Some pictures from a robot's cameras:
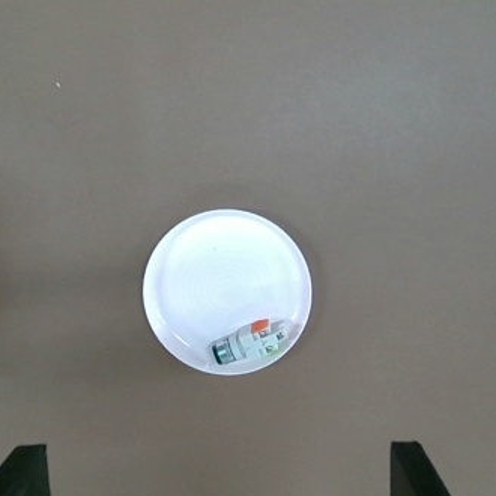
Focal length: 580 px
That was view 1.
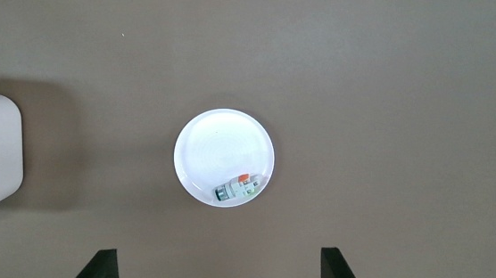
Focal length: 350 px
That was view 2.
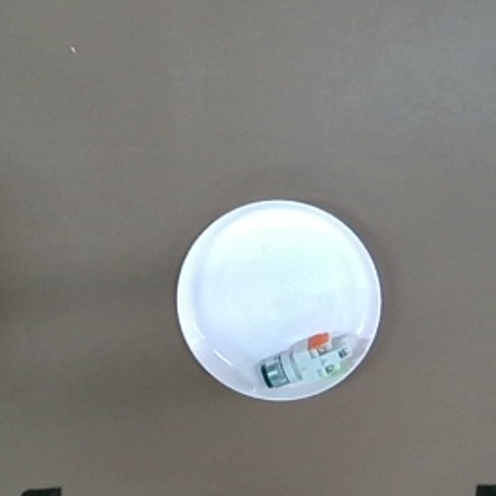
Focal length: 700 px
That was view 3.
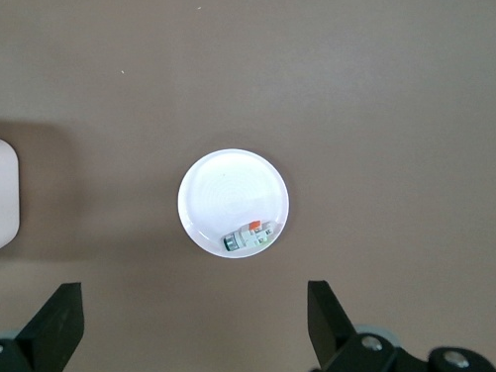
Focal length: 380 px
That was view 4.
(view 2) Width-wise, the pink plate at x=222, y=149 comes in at 18 centimeters.
